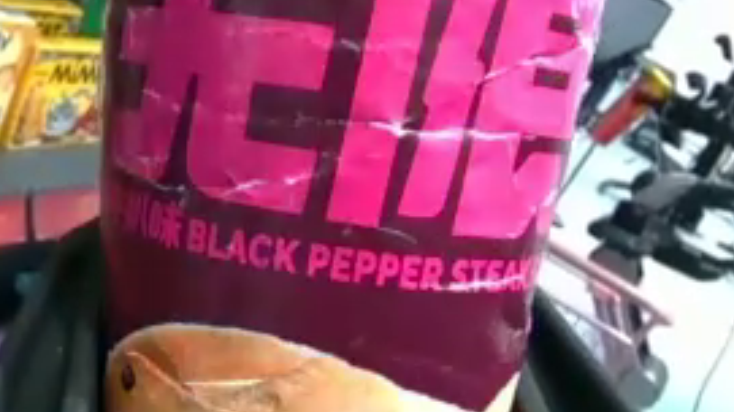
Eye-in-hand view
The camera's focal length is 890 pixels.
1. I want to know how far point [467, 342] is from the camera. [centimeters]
8.8 cm
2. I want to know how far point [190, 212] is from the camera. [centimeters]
8.1 cm
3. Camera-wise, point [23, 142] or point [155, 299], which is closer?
Point [155, 299]
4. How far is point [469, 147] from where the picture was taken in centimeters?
8.2 cm
